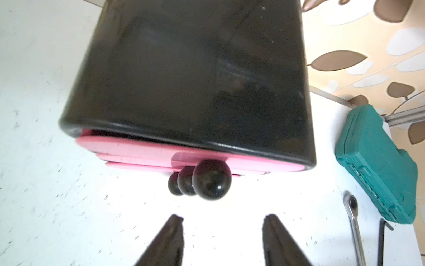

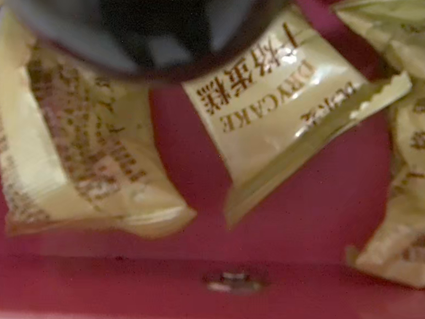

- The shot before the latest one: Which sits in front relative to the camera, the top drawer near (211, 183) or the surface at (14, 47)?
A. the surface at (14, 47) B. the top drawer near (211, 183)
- B
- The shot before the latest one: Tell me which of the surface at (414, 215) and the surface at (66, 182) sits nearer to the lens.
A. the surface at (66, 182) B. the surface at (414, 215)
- A
